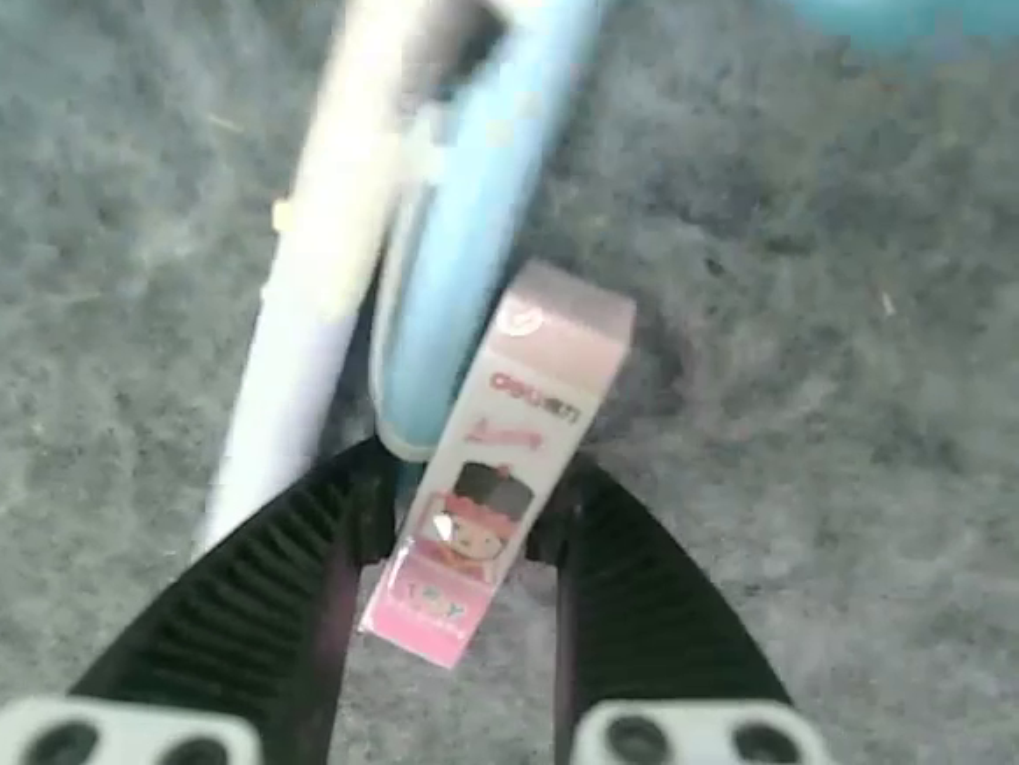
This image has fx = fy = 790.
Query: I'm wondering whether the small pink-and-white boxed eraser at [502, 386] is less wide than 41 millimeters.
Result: Yes.
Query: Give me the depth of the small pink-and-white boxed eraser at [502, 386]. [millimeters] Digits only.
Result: 101
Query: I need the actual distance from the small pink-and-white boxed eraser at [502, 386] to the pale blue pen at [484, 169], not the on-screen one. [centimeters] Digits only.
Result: 2.7
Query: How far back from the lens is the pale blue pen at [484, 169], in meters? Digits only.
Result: 0.094
